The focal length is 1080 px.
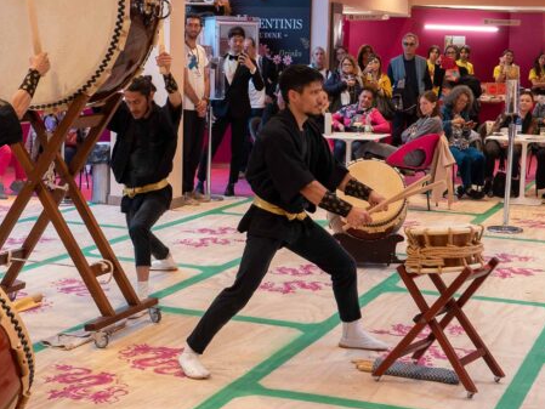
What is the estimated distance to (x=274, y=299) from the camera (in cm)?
647

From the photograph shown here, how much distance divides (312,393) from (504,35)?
14731mm

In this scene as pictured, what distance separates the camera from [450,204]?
1043 cm

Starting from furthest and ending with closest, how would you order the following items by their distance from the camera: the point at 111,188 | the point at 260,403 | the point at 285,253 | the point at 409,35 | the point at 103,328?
the point at 409,35 → the point at 111,188 → the point at 285,253 → the point at 103,328 → the point at 260,403

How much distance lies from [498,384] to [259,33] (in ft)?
29.0

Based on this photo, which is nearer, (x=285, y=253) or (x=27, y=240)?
(x=27, y=240)

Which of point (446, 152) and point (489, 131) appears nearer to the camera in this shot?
point (446, 152)

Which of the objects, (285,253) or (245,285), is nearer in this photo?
(245,285)

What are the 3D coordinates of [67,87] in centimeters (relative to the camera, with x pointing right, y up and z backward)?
(-92, 52, -483)

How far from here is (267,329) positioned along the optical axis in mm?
5776

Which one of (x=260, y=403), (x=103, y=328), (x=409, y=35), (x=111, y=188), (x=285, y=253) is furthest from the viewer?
(x=409, y=35)

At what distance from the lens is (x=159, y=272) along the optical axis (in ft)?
23.2

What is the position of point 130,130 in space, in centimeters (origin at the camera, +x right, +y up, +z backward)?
(-78, 41, -596)

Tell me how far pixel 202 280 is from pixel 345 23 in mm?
8554

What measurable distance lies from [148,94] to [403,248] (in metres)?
2.88

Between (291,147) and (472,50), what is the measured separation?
14.2 meters

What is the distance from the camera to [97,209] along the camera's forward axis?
964cm

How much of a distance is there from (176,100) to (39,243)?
8.15ft

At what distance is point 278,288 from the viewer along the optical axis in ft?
22.1

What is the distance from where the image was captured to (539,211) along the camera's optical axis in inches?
411

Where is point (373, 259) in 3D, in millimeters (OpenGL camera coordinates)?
(702, -380, -7527)

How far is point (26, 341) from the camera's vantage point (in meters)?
3.28

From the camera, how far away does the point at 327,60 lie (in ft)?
41.8
